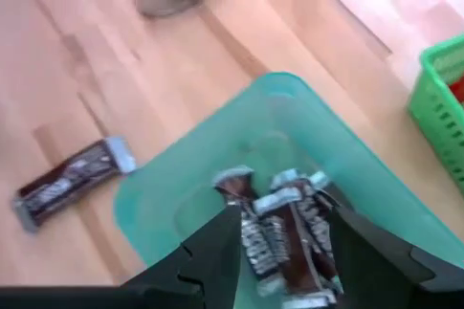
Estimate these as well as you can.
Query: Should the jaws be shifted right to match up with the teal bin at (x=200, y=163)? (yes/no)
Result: no
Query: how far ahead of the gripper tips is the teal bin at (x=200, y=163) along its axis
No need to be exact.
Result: roughly 11 cm
